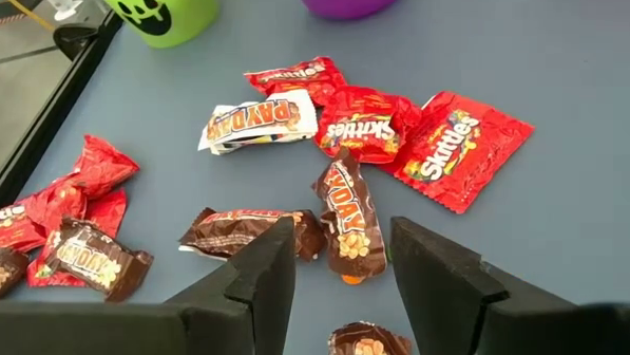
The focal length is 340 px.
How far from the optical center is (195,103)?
34.4cm

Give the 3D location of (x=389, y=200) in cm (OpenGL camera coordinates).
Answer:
(5.0, -1.5, -22.8)

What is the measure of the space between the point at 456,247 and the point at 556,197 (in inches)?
6.34

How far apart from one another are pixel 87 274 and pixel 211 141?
131mm

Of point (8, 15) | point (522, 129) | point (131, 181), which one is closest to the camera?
point (522, 129)

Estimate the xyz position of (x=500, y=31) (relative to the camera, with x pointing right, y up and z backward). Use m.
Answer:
(0.155, 0.122, -0.285)

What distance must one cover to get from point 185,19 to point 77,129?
17.6 cm

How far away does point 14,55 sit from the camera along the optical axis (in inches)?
111.77

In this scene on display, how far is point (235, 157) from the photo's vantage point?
28.7cm

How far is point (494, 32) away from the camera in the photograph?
28.6 centimetres

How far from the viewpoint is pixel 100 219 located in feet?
0.928

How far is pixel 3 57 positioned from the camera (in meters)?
2.874

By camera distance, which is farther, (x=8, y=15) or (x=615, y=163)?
(x=8, y=15)

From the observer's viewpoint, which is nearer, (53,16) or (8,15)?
(53,16)

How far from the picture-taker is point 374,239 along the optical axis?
19.0 centimetres

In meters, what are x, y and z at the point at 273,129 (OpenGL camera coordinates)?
(-0.031, 0.036, -0.260)

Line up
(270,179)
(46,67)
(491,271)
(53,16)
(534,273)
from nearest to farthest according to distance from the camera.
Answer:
(491,271), (534,273), (270,179), (46,67), (53,16)

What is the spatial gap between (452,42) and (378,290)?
0.718ft

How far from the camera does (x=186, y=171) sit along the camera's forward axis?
294mm

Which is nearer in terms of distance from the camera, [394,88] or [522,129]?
[522,129]

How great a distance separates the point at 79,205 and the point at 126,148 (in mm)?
76

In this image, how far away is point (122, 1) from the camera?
37.0 centimetres

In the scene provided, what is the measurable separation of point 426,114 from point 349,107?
5.8 centimetres
